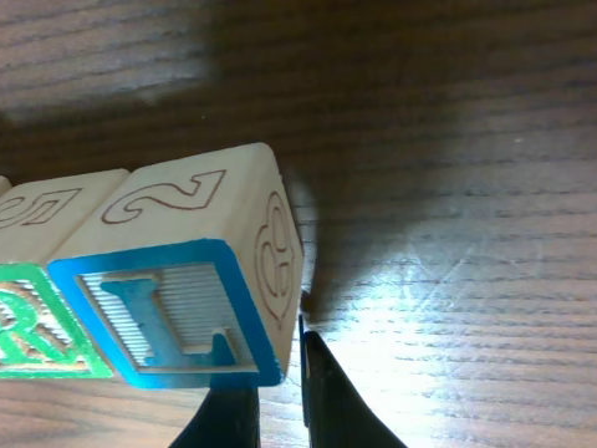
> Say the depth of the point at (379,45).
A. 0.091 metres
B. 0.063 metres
B.
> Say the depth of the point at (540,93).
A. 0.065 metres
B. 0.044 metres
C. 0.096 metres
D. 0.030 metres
A.
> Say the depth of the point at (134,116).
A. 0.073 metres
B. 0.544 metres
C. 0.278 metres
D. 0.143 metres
A.
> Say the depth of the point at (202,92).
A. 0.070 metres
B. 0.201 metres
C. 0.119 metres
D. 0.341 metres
A.
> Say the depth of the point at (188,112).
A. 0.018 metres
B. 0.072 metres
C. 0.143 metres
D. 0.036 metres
B.
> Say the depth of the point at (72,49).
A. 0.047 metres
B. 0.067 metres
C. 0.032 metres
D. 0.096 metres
B.
